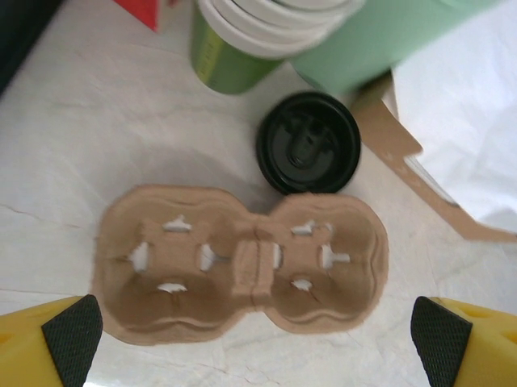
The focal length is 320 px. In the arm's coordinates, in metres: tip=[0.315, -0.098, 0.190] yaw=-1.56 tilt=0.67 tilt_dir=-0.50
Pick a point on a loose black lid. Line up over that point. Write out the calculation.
Loose black lid: pixel (308, 153)
Spot straight below the gripper: (177, 264)
Offset right in the picture ≈ 0.108 m
Offset up in the picture ≈ 0.093 m
Picture right, in the arm's axes = (cos(yaw), sin(yaw)) = (cos(-1.56), sin(-1.56)) = (0.011, -1.000)
Picture up, in the arm's axes = (-sin(yaw), cos(yaw)) = (1.000, 0.011)
Move = offset right × picture right + offset up × picture up = 0.108 × (0.011, -1.000) + 0.093 × (1.000, 0.011) = (0.094, -0.107) m
Goal = tip + move = (0.315, -0.098) + (0.094, -0.107) = (0.409, -0.205) m
Length of the move = √(0.094² + (-0.107)²) = 0.142 m
Already lined up (within 0.02 m)? 0.142 ≥ 0.02, so no
